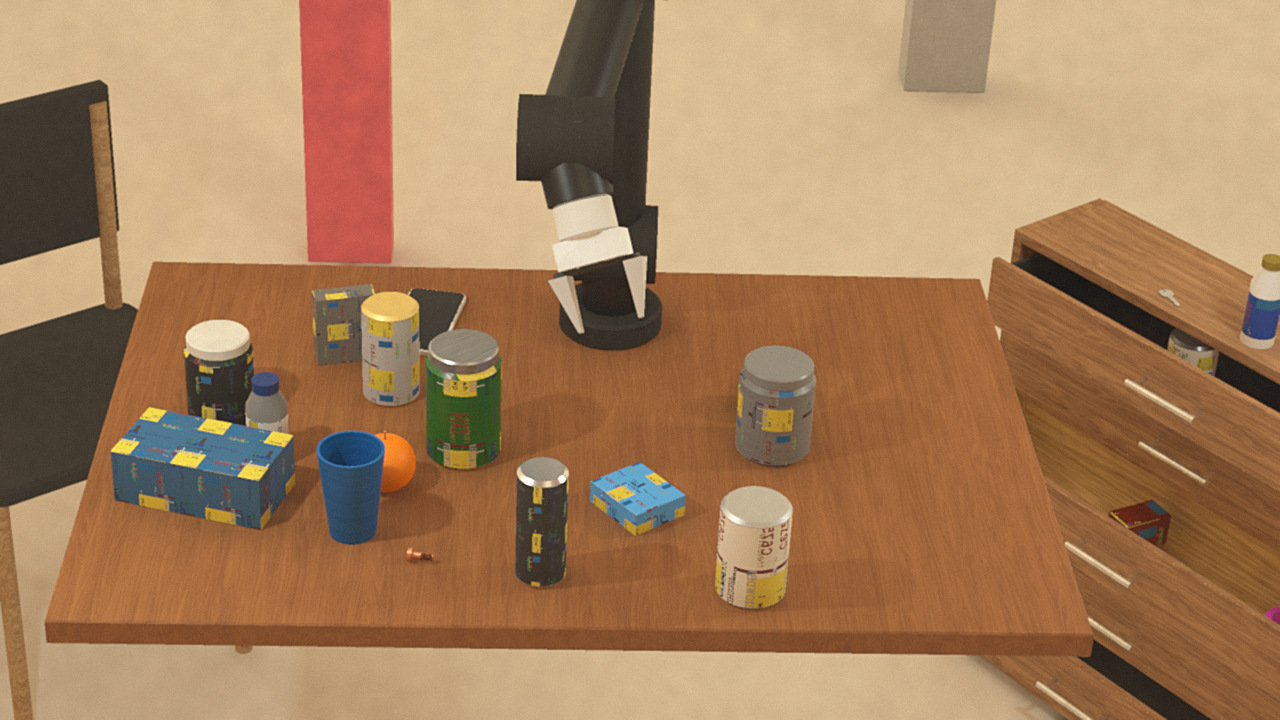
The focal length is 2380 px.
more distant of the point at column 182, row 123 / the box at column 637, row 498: the point at column 182, row 123
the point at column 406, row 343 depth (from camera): 2.73 m
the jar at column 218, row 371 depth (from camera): 2.66 m
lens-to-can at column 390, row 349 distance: 2.73 m
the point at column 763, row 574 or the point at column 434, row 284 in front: the point at column 763, row 574
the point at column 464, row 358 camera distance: 2.60 m
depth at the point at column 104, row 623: 2.41 m
